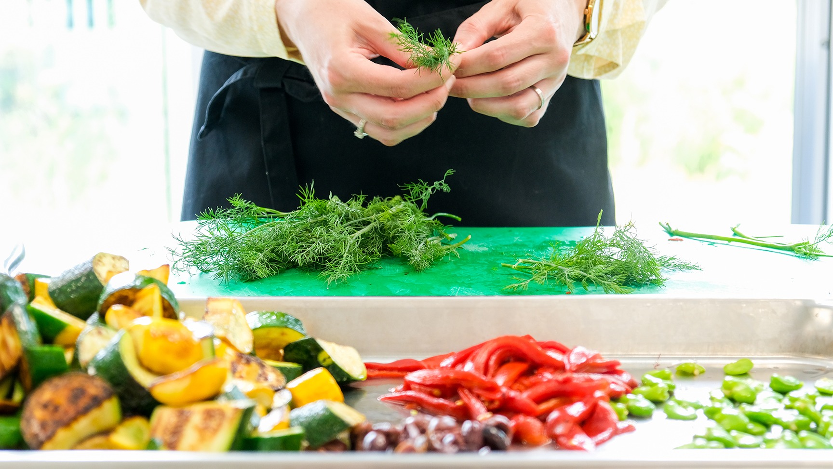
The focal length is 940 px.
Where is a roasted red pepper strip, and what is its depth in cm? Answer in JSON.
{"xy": [517, 348], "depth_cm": 59.2}
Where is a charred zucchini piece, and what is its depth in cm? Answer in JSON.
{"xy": [202, 425], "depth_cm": 44.1}
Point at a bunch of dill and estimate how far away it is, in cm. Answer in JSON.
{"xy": [318, 235], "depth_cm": 74.7}
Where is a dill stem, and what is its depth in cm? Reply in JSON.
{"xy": [733, 240], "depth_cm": 84.8}
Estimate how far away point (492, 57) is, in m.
0.68
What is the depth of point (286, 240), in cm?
74.6
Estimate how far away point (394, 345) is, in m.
0.65
